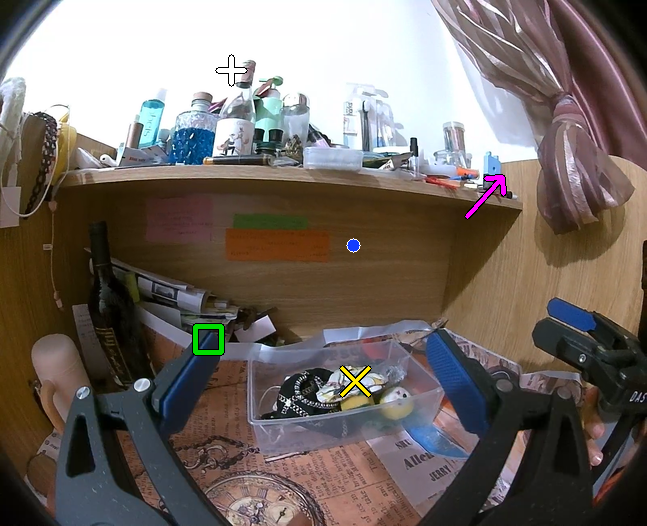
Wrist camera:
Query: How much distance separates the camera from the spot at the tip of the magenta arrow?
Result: 39.0 cm.
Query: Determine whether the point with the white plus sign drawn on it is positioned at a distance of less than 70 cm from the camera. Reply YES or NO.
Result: YES.
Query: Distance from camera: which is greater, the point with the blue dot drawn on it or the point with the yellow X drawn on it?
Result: The point with the blue dot drawn on it.
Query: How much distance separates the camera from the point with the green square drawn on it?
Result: 9.3 cm.
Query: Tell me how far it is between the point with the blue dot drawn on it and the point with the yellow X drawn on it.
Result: 30.1 cm.
